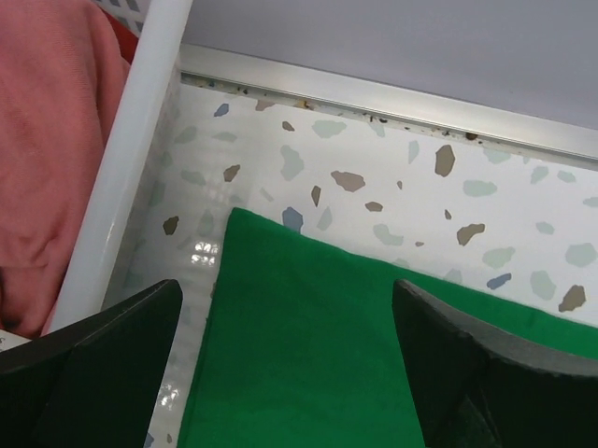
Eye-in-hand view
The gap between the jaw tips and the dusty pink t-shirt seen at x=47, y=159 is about 11 cm.
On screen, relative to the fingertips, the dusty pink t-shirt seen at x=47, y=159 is higher.
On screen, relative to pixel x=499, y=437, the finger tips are higher.
